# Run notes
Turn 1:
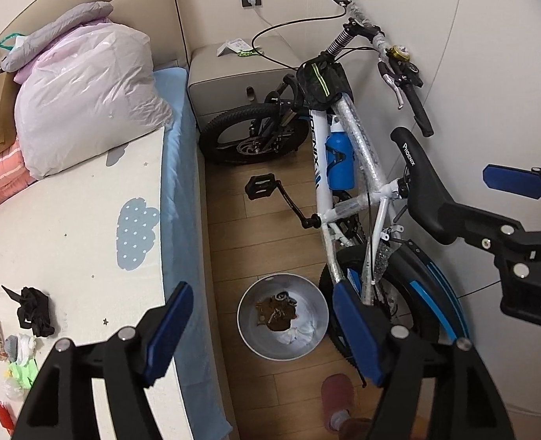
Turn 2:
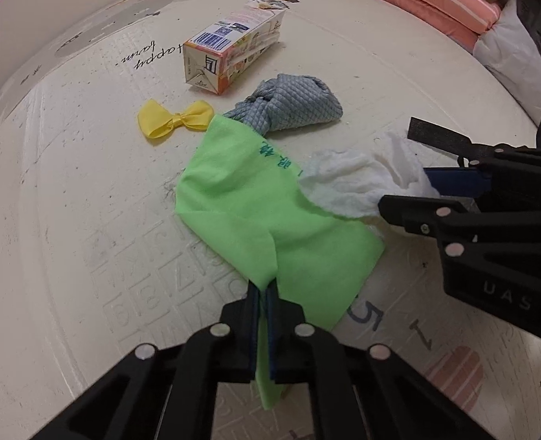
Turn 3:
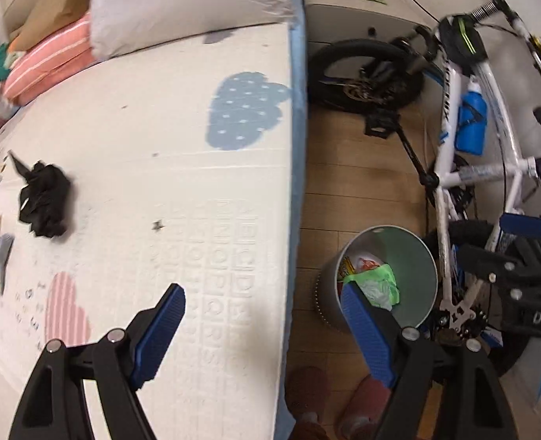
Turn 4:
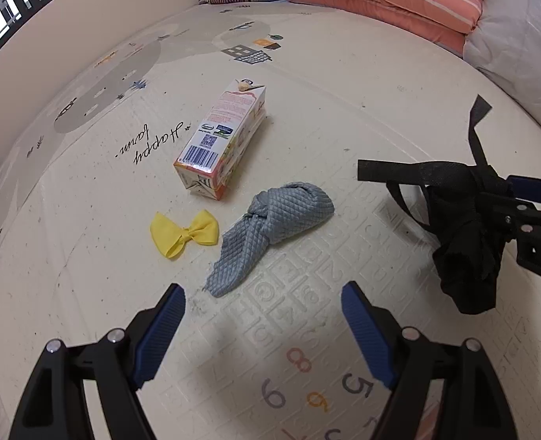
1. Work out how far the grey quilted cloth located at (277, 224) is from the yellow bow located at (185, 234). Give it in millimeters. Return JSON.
{"result_mm": 86}
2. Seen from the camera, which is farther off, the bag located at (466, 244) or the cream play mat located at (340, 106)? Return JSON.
{"result": "cream play mat"}
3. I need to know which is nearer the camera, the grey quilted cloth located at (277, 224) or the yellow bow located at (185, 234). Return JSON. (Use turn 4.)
{"result": "grey quilted cloth"}
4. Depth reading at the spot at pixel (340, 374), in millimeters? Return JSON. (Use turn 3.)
{"result_mm": 565}
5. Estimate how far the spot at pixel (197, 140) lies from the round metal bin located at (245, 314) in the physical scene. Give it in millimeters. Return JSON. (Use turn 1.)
{"result_mm": 639}
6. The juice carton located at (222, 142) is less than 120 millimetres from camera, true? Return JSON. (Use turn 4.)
{"result": false}
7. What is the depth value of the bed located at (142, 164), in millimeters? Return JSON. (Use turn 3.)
{"result_mm": 267}
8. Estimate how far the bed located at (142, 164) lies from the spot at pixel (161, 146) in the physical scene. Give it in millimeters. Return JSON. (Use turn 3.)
{"result_mm": 33}
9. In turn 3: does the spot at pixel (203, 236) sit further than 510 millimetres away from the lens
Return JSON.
{"result": false}
